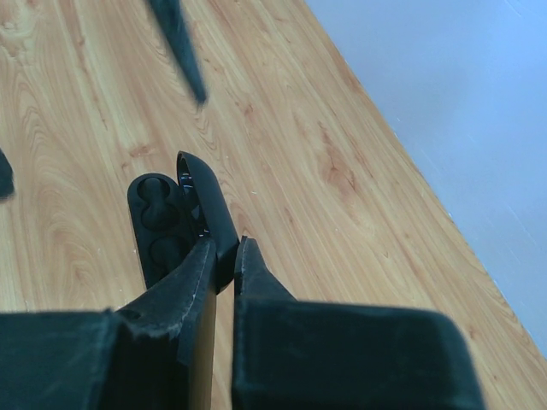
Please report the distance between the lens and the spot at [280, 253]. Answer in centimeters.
47.4 centimeters
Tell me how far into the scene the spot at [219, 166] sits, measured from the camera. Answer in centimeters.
50.3 centimeters
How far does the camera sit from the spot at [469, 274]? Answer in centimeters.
56.3 centimeters
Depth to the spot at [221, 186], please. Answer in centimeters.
48.9 centimeters
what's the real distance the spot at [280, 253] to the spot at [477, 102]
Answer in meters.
0.339 meters
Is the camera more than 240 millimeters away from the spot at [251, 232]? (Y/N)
Y
